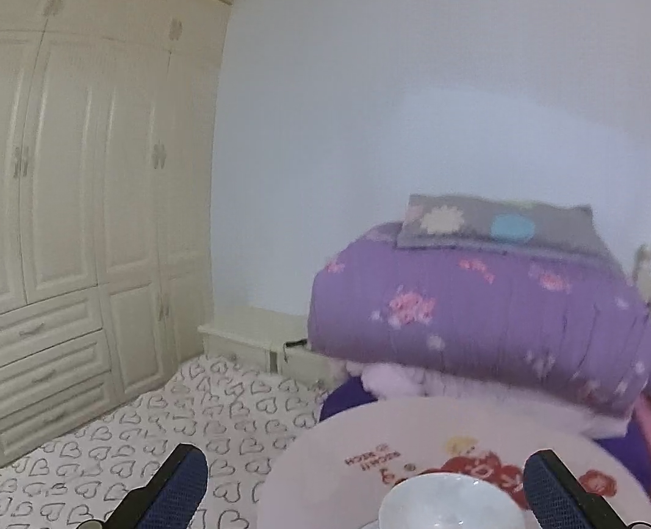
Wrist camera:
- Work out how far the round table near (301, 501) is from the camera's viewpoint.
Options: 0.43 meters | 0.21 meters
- 0.43 meters
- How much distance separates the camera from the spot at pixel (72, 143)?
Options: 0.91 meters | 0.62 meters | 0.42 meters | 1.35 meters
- 1.35 meters
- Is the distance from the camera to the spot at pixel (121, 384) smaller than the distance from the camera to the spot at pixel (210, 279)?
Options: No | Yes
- Yes
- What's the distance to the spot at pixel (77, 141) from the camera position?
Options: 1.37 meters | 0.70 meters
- 1.37 meters
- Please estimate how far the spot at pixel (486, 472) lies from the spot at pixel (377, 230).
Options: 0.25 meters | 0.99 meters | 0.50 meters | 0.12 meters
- 0.99 meters
